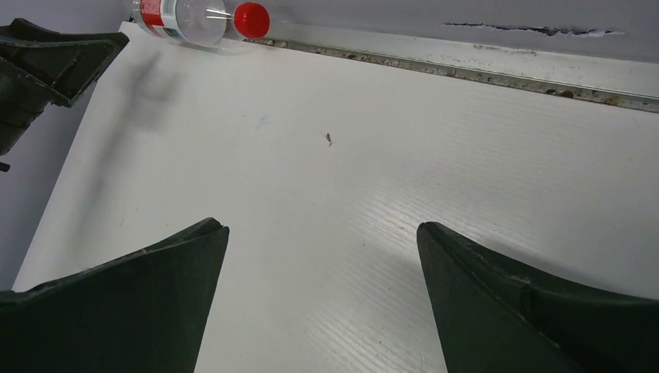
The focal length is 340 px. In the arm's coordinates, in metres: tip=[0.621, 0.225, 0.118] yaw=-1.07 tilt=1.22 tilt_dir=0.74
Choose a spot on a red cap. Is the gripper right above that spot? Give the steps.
Red cap: pixel (250, 15)
Where the gripper would land: (400, 245)
Error right in the image ≈ -0.119 m
Error up in the image ≈ 0.214 m
Image right, in the arm's axes = (cos(yaw), sin(yaw)) = (cos(-1.07), sin(-1.07)) = (0.480, -0.877)
Image up, in the arm's axes = (-sin(yaw), cos(yaw)) = (0.877, 0.480)
Move = error right · image right + error up · image up = -0.119 · (0.480, -0.877) + 0.214 · (0.877, 0.480) = (0.131, 0.207) m
New position = tip + move = (0.621, 0.225) + (0.131, 0.207) = (0.752, 0.432) m
Length of the move = √(0.131² + 0.207²) = 0.245 m
Lined up (within 0.02 m)? 0.245 ≥ 0.02, so no
